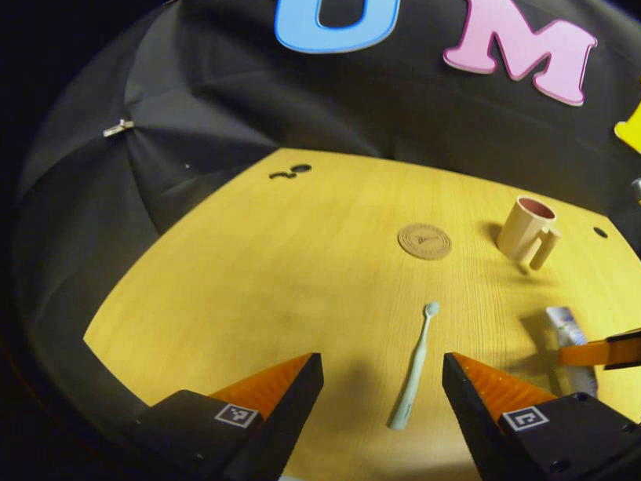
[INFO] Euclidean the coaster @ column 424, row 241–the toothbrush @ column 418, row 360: 229 millimeters
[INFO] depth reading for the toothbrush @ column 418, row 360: 221 millimeters
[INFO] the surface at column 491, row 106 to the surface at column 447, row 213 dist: 324 millimeters
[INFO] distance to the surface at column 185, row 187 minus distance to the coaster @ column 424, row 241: 302 millimeters
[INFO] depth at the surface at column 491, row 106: 399 millimeters
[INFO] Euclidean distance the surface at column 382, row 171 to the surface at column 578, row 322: 582 millimeters
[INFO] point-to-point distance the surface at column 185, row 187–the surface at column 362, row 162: 543 millimeters
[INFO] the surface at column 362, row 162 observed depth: 674 millimeters
